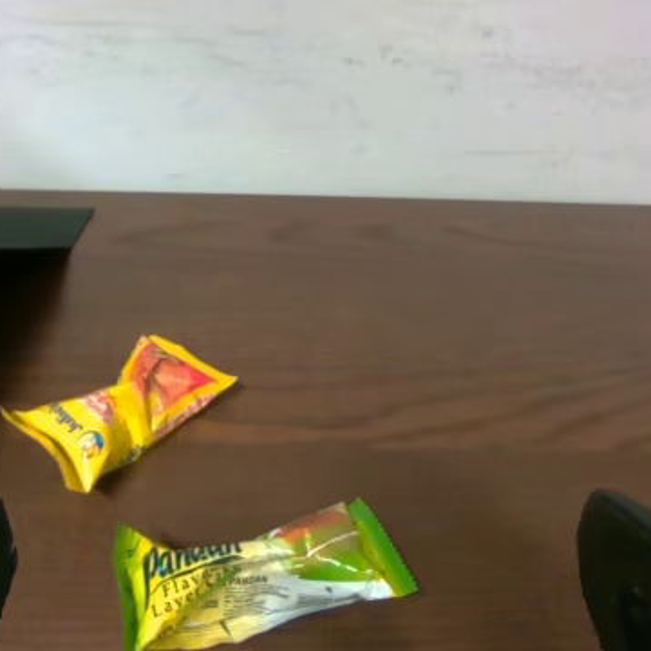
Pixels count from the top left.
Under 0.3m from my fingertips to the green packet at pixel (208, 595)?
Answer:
yes
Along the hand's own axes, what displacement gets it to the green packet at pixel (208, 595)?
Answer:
0.031m to the left, 0.122m down and 0.093m forward
